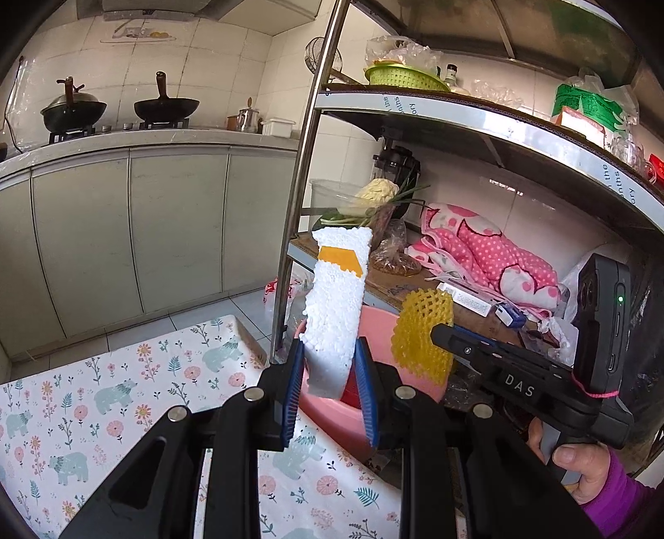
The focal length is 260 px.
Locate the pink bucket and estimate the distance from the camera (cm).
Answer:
(333, 415), 25.9 cm

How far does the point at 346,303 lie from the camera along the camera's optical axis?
13.0 cm

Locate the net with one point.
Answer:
(421,336)

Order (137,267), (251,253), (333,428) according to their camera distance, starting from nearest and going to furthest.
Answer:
1. (333,428)
2. (137,267)
3. (251,253)

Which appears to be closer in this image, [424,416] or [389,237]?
[424,416]

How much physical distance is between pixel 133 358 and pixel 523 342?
661mm

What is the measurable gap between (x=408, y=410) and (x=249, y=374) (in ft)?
0.886

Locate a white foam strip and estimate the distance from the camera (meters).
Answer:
(336, 307), 0.129 meters

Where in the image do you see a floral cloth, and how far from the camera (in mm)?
[125, 398], 198 mm

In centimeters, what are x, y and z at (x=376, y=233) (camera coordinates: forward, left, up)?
(60.9, -10.8, 8.8)

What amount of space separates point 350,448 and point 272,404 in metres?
0.304

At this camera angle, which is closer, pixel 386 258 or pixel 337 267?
pixel 337 267

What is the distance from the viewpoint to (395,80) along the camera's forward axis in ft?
1.394

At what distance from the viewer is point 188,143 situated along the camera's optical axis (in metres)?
0.722

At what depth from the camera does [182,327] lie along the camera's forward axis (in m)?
0.940

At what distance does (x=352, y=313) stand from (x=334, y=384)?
0.037m

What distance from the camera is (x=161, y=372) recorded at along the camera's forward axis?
253mm

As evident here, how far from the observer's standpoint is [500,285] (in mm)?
548

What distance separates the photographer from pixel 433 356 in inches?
8.02

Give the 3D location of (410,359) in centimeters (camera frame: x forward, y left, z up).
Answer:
(21.3, -7.1, -8.0)

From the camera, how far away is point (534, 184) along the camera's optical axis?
1.725 ft
